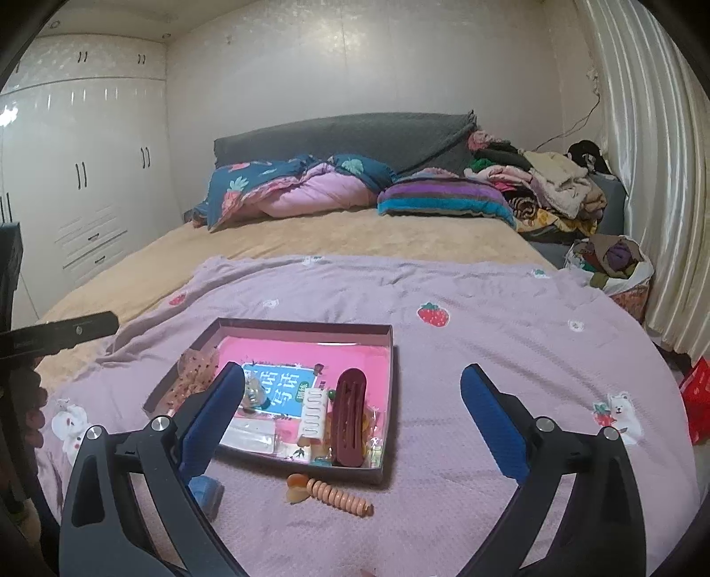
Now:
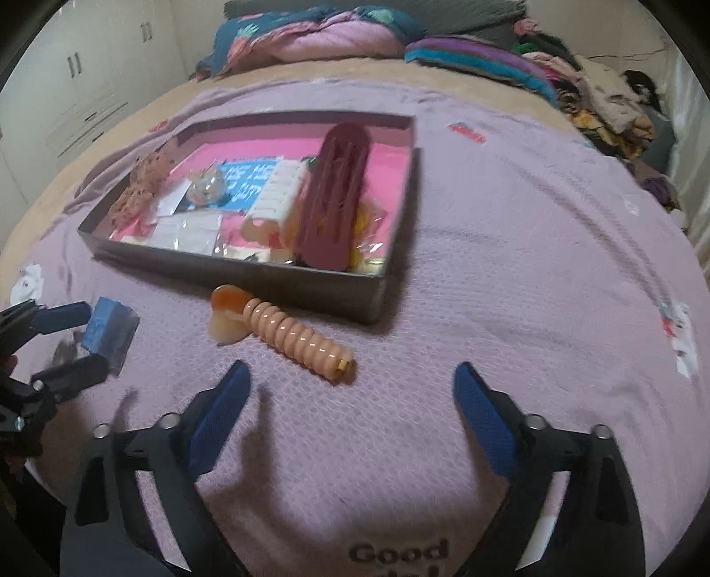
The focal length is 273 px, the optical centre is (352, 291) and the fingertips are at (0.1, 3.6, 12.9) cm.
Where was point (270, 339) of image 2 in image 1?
[325, 500]
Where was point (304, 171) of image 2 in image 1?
[326, 399]
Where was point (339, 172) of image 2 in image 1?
[349, 403]
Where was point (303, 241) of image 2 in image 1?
[336, 451]
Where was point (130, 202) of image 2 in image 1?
[184, 393]
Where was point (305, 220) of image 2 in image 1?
[335, 436]
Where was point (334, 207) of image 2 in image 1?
[350, 426]
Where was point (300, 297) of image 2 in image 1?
[336, 476]
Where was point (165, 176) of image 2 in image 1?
[212, 377]
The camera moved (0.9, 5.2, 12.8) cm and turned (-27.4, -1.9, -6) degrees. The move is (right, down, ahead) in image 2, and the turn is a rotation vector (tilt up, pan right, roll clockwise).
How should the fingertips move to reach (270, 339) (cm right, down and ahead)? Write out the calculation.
Match in image 1: (325, 500)
Lens distortion: too large to triangulate
Depth ≈ 12.9 cm
Right of the camera ≈ -4.1 cm
Down from the camera ≈ 2.4 cm
From the fingertips = (right, down, depth) - fingertips = (-4.1, 2.4, 12.9) - (0.1, 3.6, 12.9) = (-4.2, -1.2, 0.0) cm
Would closing now pinch that exact spot? maybe
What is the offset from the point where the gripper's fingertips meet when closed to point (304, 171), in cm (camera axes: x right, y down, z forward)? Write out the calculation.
Match in image 1: (326, 399)
Lens distortion: too large to triangulate
Depth ≈ 17.0 cm
Right of the camera ≈ -3.3 cm
Down from the camera ≈ -8.1 cm
From the fingertips = (right, down, depth) - fingertips = (-3.3, -8.1, 17.0) - (0.1, 3.6, 12.9) = (-3.4, -11.7, 4.1) cm
Would closing now pinch that exact spot? no
